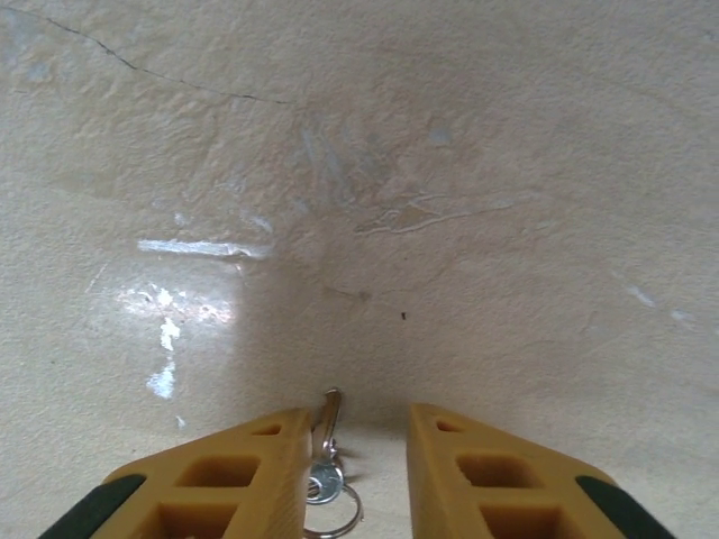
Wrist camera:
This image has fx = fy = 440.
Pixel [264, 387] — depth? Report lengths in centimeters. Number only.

9

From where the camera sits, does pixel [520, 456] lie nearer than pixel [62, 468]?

yes

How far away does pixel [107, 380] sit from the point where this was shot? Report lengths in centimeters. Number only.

9

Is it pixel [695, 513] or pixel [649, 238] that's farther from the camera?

pixel [695, 513]

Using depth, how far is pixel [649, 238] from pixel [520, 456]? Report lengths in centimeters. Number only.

5

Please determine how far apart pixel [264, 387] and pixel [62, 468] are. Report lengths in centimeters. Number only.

6

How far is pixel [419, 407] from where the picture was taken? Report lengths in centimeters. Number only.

9

